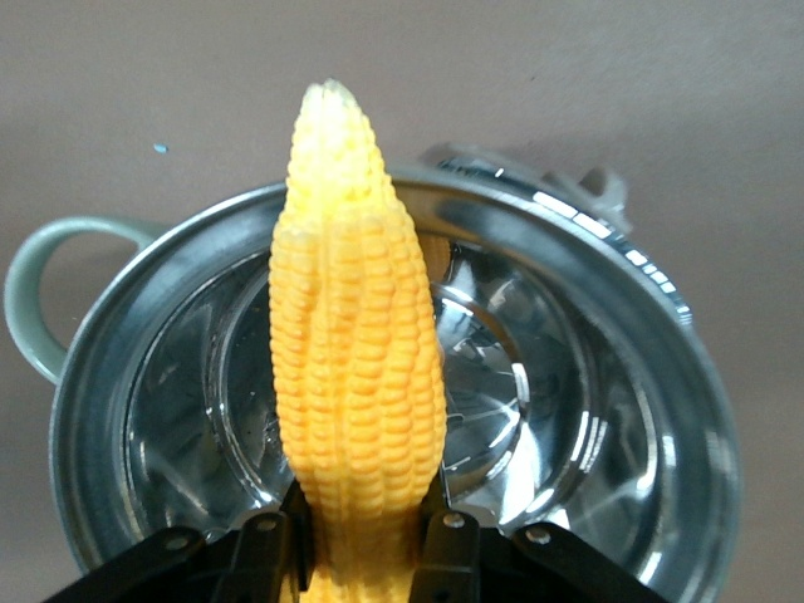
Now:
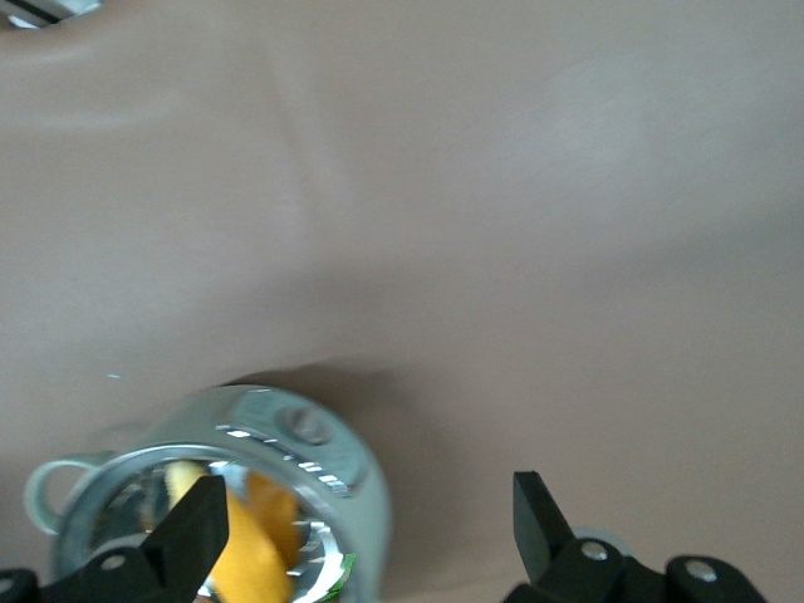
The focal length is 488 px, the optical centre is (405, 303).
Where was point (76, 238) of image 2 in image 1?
out of view
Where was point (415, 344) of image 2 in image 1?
[723, 113]
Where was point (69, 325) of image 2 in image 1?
[85, 45]
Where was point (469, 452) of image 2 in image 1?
[769, 318]
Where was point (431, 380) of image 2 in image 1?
[736, 182]
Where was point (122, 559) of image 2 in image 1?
on the gripper
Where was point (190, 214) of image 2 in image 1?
out of view
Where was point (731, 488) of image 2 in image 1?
out of view
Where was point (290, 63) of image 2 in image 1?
out of view
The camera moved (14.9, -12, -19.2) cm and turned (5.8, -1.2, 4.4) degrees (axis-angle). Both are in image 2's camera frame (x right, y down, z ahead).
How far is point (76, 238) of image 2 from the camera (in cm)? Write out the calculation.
In image 1: out of view, so can't triangulate
Depth by eye ≈ 45.0 cm
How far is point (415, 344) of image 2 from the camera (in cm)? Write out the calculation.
In image 1: (723, 113)
Lens distortion: small
Without the rotation = (723, 113) rotated by (-5.8, 1.2, -4.4) degrees = (713, 142)
Disparity in x = 713 − 415 = 298 px
Pixels from centre = 713 − 405 = 308 px
Depth = (focal length × move right − pixels from centre × move ahead) / disparity = (488 × 14.9 − 308 × (-19.2)) / 298 = (7271.2 − (-5913.6)) / 298 = 13184.8 / 298 = 44.2 cm
